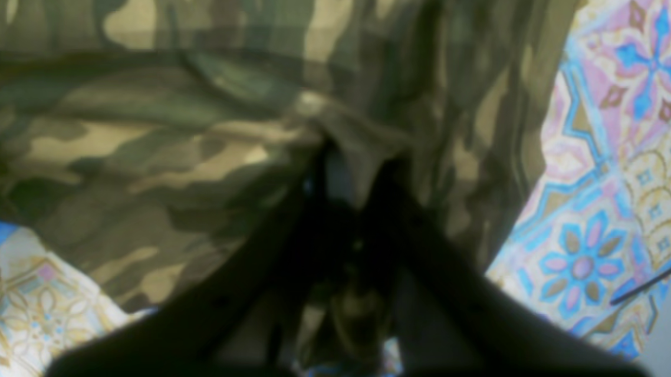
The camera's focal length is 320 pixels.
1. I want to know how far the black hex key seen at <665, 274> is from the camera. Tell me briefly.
22.4 centimetres.
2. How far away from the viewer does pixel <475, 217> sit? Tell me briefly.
Maybe 15.9 centimetres.
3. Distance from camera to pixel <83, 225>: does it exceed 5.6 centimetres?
yep
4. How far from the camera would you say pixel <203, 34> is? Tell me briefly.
Around 12.1 centimetres.
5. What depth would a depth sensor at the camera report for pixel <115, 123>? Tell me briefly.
Approximately 12.2 centimetres.
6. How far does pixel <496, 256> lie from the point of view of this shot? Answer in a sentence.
It's 19.3 centimetres away.
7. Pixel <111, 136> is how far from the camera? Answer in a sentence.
I'd estimate 12.3 centimetres.
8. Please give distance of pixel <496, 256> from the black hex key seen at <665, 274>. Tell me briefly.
Roughly 14.8 centimetres.
